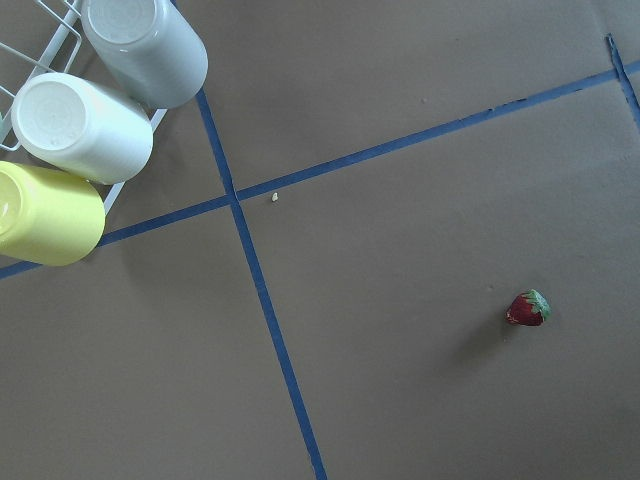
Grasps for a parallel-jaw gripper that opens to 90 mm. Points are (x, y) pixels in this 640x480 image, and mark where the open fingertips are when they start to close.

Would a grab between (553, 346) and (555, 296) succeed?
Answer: No

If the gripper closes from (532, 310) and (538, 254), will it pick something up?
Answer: No

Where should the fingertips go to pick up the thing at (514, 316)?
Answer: [[520, 335], [527, 279]]

